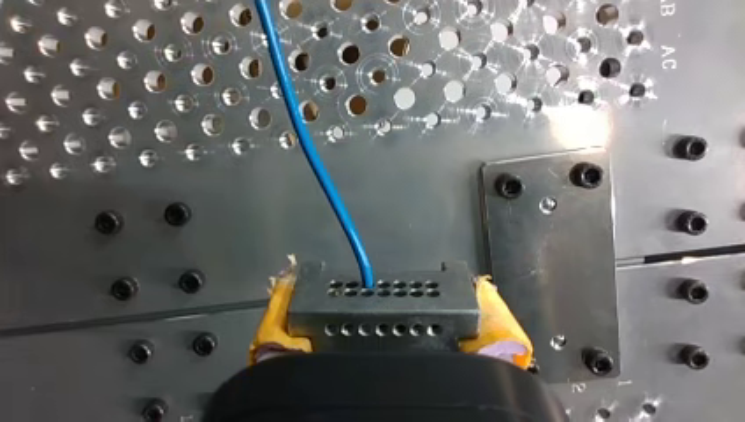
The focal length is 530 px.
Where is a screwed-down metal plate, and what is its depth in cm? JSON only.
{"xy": [547, 215], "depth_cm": 21.6}
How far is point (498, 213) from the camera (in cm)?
21.7
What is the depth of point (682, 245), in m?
0.22
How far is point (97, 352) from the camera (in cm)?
24.4
